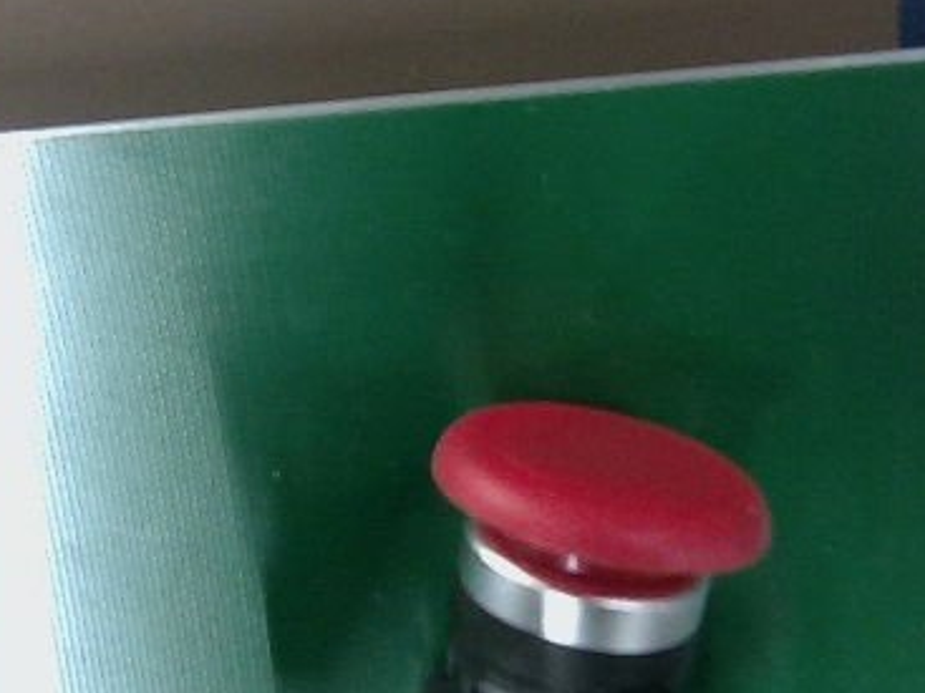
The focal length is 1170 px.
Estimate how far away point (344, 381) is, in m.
0.15
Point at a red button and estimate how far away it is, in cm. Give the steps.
Position in the image: (631, 502)
Opposite edges: (431, 469), (769, 537)
Apparent span = sqrt((769 - 431)^2 + (537 - 469)^2) = 345 px
Physical span ≈ 4.2 cm
Depth = focal length * physical span / apparent span = 1170 * 4.2 / 345 = 14.2 cm
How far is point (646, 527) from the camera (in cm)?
13.5
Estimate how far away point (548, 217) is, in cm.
14.9
